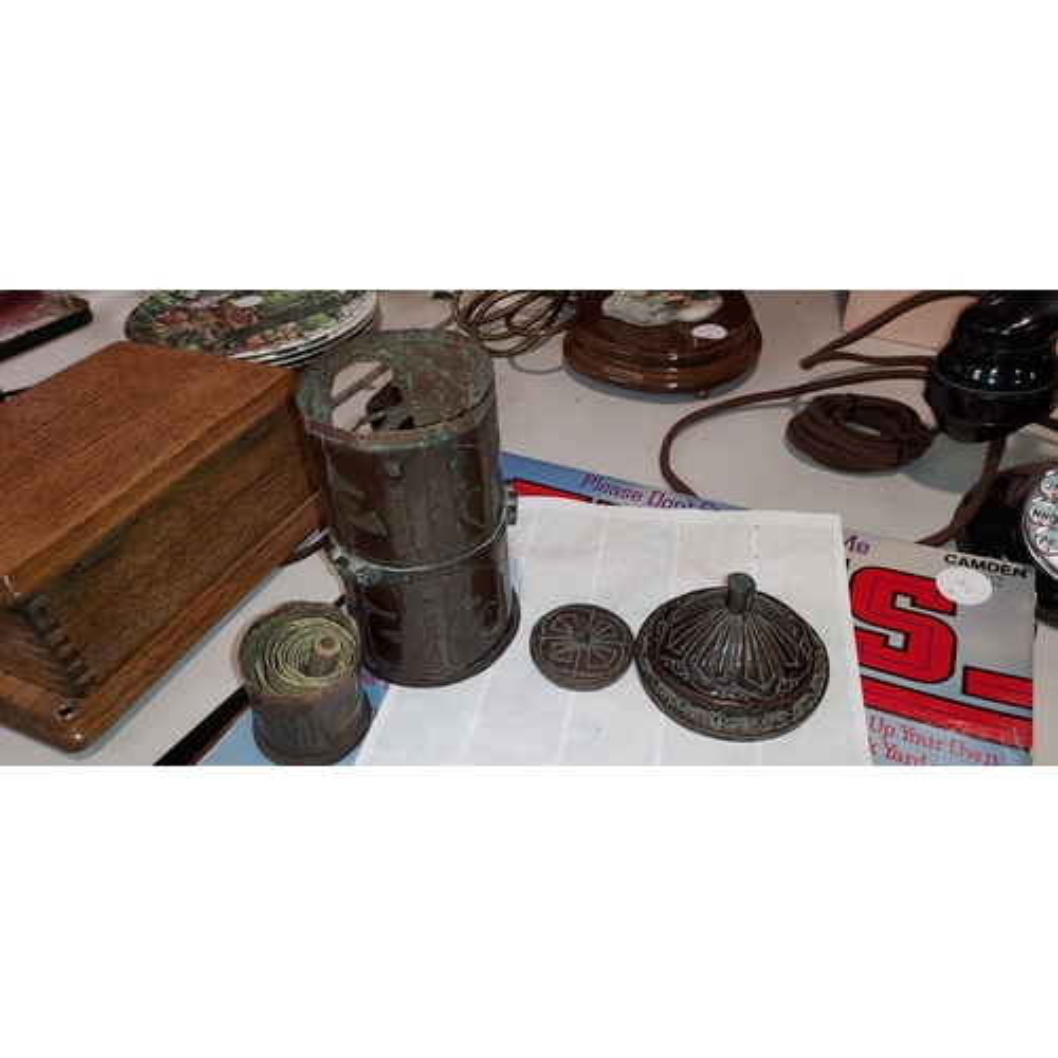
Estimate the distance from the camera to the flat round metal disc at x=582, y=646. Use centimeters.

74.2

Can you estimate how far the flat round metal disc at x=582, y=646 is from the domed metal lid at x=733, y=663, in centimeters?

9.0

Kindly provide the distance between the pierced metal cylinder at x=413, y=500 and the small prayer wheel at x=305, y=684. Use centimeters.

11.8

